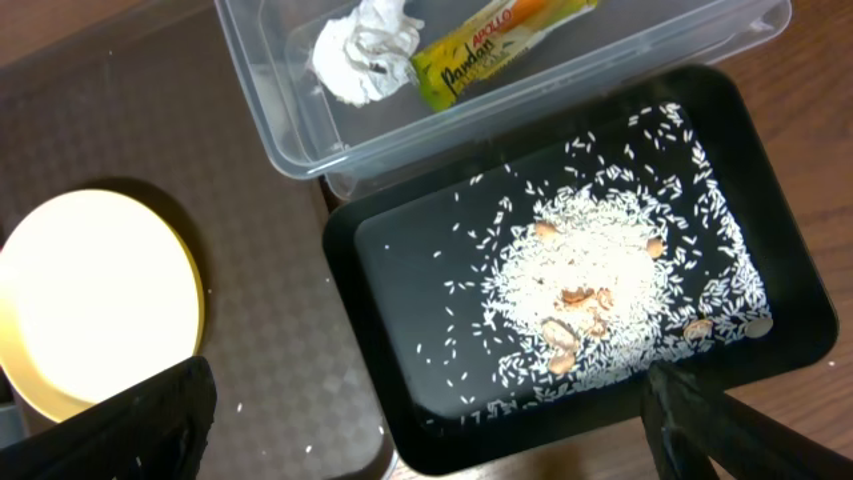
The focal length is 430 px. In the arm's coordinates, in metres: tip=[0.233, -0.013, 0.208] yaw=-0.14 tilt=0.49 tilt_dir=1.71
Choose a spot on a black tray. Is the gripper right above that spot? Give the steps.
Black tray: pixel (440, 451)
Going straight down, the gripper lands at: (467, 298)
Offset right in the picture ≈ -0.018 m
Offset up in the picture ≈ -0.104 m
Picture right, in the arm's axes = (cos(yaw), sin(yaw)) = (cos(-0.14), sin(-0.14)) = (0.990, -0.140)
Picture up, in the arm's axes = (-sin(yaw), cos(yaw)) = (0.140, 0.990)
Move = offset right * picture right + offset up * picture up = -0.018 * (0.990, -0.140) + (-0.104) * (0.140, 0.990) = (-0.032, -0.100) m
Target = tip + move = (0.233, -0.013) + (-0.032, -0.100) = (0.201, -0.113) m
Length of the move = sqrt((-0.032)^2 + (-0.100)^2) = 0.105 m
Lined up (within 0.02 m)? 0.105 >= 0.02, so no
